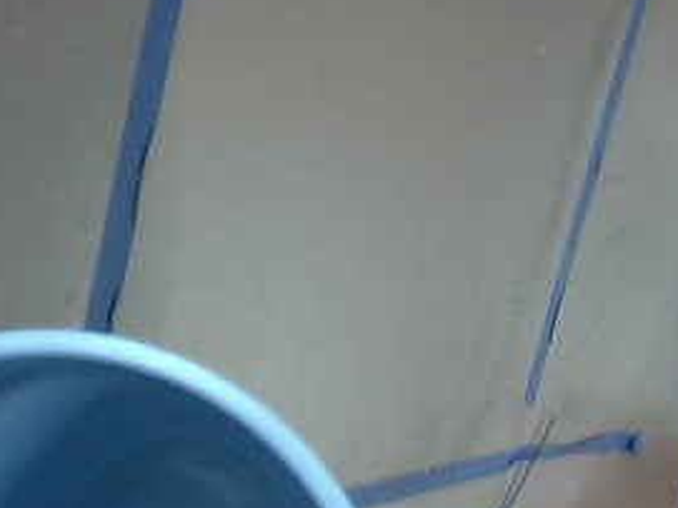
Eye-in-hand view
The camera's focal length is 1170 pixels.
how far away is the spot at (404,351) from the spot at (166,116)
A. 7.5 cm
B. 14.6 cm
B
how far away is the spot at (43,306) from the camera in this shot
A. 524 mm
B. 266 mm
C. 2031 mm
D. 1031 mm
B
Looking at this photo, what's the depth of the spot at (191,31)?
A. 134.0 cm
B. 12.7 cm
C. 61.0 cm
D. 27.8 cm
D
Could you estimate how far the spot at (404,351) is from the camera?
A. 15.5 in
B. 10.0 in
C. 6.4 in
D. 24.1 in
A
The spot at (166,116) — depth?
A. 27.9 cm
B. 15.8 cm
A
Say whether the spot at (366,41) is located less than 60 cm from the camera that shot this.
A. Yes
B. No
A
